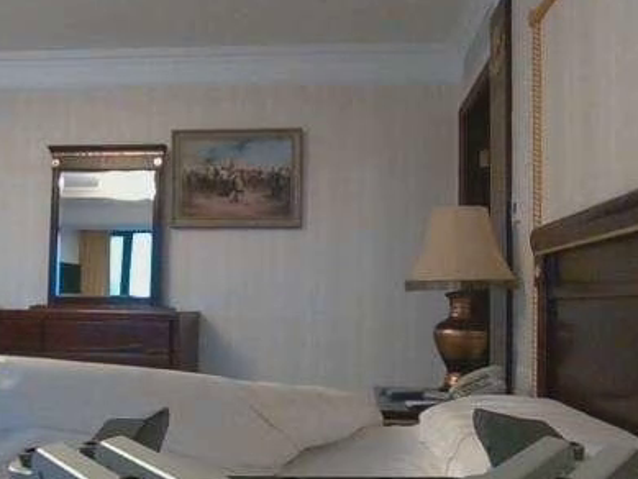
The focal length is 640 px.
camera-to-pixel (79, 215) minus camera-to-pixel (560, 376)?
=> By about 1.98 meters.
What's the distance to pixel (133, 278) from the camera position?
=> I'd estimate 3.75 meters.
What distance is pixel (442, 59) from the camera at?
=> Approximately 3.83 meters.
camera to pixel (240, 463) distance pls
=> 1.14 meters from the camera.
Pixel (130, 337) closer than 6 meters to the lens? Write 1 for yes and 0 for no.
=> 1
